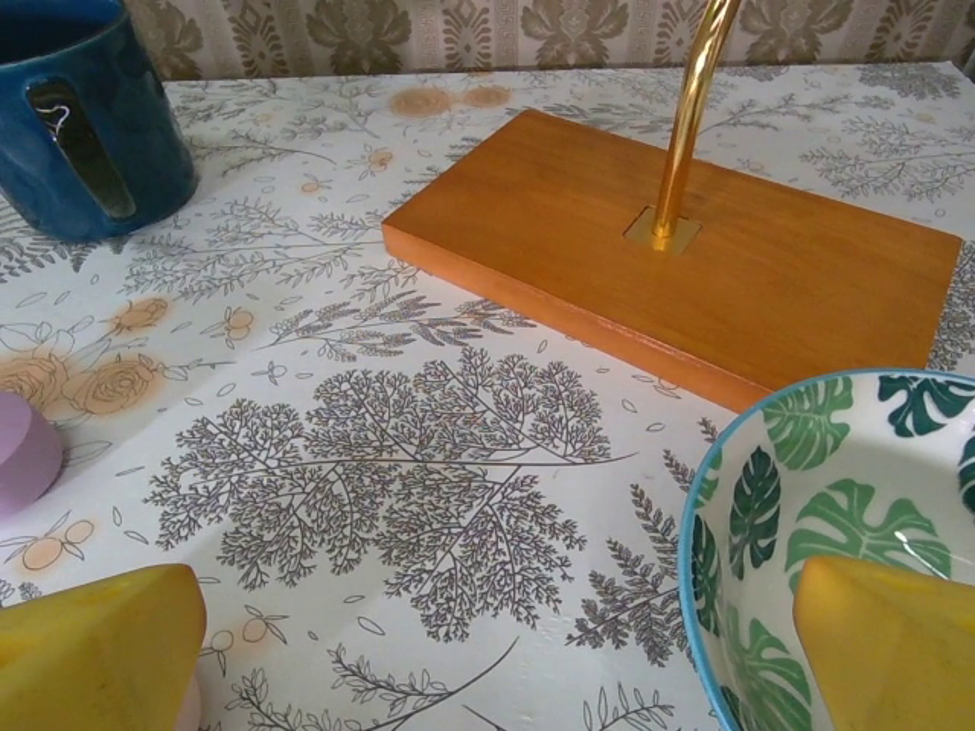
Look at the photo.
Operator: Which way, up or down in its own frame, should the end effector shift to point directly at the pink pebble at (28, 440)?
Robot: The gripper should go down.
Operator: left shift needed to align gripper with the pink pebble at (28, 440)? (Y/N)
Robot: Y
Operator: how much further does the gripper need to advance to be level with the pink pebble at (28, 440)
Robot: 9.0 cm more.
